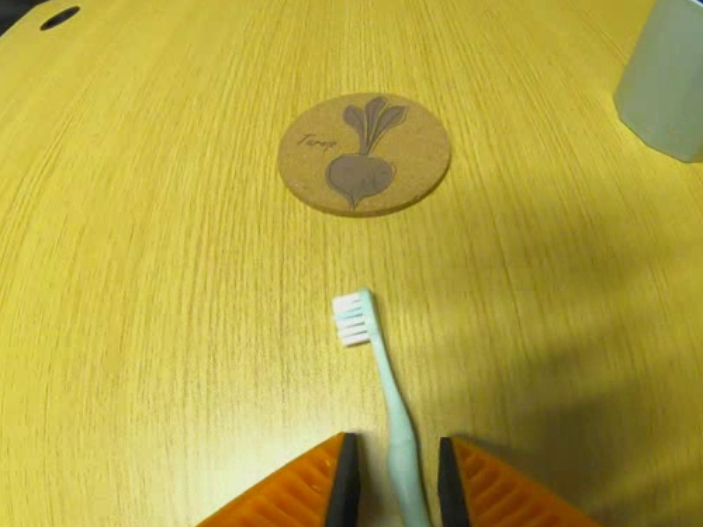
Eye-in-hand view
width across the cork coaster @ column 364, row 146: 8 cm
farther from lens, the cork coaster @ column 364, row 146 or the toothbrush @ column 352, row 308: the cork coaster
